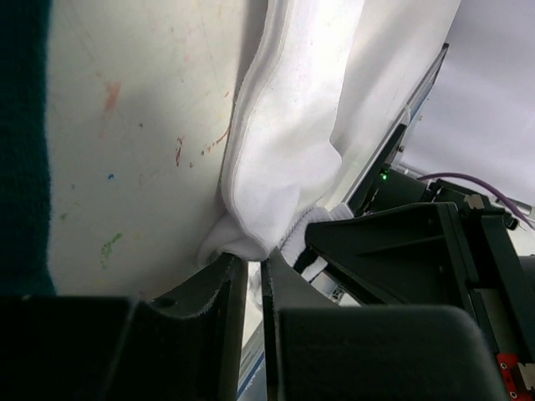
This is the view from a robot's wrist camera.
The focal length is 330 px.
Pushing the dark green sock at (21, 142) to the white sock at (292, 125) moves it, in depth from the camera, farther
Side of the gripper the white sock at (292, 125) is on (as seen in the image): right
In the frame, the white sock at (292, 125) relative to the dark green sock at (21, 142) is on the right.
